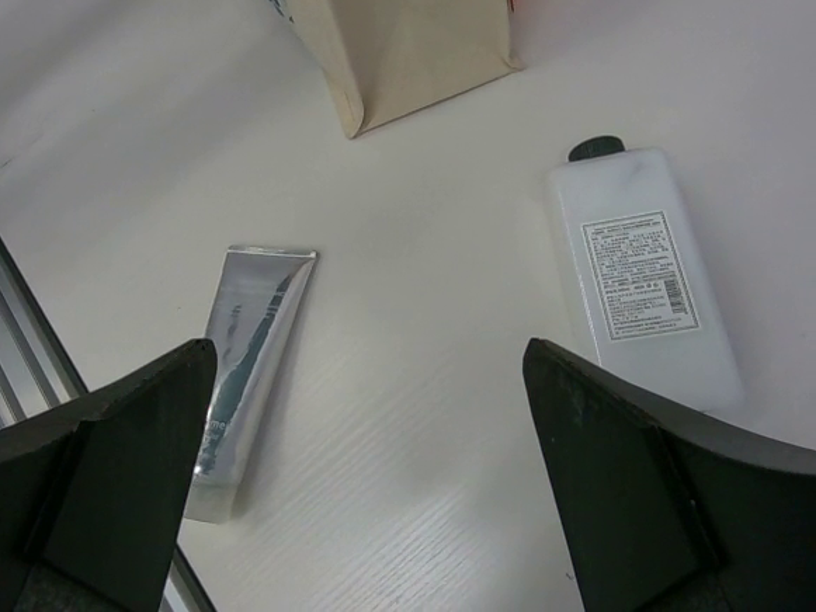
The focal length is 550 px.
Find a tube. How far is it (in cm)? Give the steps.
Location: (263, 282)
Edges: (185, 513), (273, 250)
Size in the image = √((273 - 185)² + (513 - 250)²) = 277 px
Actual size ≈ 19.3 cm
Distance from the camera = focal length · actual size / size in the image = 550 · 19.3 / 277 = 38.3 cm
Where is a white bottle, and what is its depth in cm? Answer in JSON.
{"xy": [646, 323], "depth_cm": 30.9}
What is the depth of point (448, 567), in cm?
33.3
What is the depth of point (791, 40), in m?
0.39
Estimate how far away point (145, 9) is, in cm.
55.9
